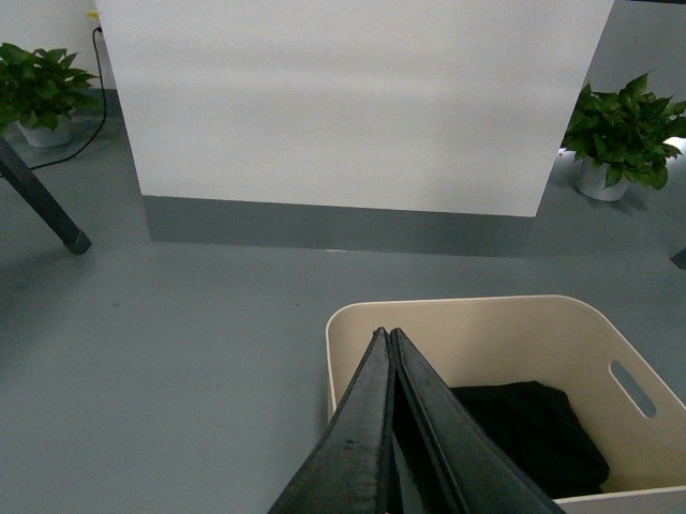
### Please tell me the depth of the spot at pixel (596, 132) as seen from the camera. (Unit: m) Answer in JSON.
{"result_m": 1.229}

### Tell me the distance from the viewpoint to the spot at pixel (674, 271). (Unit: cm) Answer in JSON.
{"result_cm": 102.7}

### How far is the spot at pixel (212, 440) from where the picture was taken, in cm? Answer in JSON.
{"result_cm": 61.5}

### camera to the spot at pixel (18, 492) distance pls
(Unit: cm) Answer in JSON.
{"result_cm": 55.0}

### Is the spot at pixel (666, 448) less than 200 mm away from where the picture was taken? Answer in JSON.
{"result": false}

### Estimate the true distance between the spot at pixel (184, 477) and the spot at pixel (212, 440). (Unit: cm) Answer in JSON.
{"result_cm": 6.0}

